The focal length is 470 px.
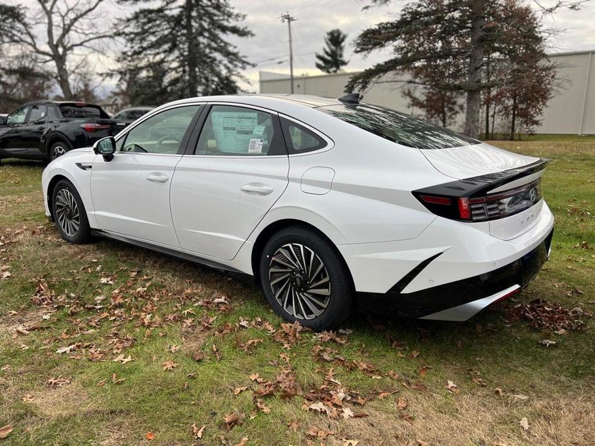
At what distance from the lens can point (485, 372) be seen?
2863 millimetres

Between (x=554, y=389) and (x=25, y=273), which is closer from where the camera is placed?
(x=554, y=389)

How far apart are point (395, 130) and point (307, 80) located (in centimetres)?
3987

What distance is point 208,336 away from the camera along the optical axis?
3.30 meters

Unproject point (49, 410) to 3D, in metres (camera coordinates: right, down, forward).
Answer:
(-1.34, 1.02, 2.51)

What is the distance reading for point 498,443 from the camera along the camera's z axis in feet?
7.47

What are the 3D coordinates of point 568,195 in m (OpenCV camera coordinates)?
(4.25, -0.43, 7.30)

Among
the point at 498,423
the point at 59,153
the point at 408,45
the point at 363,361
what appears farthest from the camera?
the point at 408,45

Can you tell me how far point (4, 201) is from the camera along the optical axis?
7.62m

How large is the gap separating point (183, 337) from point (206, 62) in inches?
1046

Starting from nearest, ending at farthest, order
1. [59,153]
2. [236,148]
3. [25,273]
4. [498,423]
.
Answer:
[498,423] < [236,148] < [25,273] < [59,153]

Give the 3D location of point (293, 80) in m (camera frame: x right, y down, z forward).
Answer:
(-0.35, -12.82, 41.84)

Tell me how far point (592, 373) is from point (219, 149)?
296 centimetres

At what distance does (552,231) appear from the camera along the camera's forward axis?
3.40 m

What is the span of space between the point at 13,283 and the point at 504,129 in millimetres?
29089

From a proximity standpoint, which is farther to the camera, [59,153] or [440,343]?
[59,153]

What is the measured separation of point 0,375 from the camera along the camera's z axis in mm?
2826

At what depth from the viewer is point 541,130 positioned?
30.2 meters

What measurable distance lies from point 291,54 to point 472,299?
140 ft

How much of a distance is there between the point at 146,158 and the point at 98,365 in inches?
75.0

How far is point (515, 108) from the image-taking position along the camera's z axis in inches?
1030

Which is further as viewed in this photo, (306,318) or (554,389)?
(306,318)

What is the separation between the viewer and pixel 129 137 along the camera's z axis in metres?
4.46
